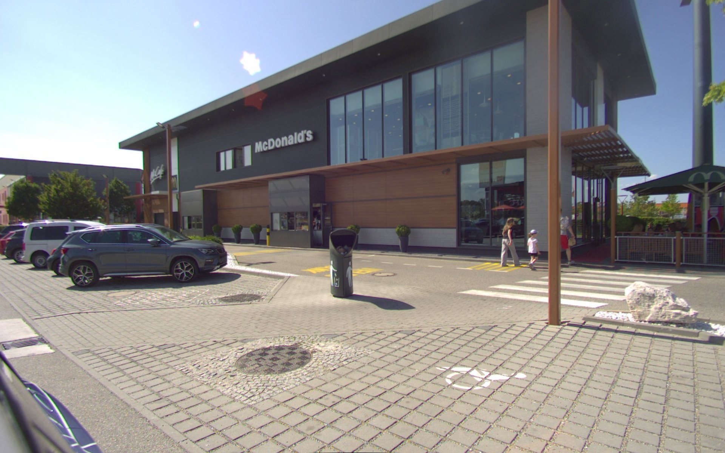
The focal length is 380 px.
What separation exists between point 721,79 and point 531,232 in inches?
354

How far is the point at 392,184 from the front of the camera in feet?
57.7

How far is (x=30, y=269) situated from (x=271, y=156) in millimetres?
12983

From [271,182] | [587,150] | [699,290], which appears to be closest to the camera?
[699,290]

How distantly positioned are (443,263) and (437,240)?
8.70ft

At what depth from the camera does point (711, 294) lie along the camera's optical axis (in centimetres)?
714

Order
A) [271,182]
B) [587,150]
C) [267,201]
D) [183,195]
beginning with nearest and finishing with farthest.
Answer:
[587,150], [271,182], [267,201], [183,195]

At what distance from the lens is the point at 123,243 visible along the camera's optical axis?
33.6 feet

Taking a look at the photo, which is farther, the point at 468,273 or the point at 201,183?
the point at 201,183

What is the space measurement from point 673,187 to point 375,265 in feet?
35.4

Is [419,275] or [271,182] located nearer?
[419,275]

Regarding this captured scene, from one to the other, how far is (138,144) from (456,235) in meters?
31.7

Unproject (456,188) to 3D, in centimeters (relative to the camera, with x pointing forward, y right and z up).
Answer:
(1545, 409, 147)

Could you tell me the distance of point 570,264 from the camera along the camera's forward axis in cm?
1190

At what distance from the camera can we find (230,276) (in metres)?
11.4

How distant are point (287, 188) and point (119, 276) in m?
11.5

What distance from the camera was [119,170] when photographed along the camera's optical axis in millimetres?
73176

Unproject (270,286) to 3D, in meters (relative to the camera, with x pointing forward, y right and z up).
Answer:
(9.26, -2.13, -1.47)

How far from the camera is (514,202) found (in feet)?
209

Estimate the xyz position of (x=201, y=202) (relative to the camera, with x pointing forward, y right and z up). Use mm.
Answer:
(27522, -11318, 1628)

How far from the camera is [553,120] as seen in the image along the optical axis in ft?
17.5

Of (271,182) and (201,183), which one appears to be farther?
(201,183)

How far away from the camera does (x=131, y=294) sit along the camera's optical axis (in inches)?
360
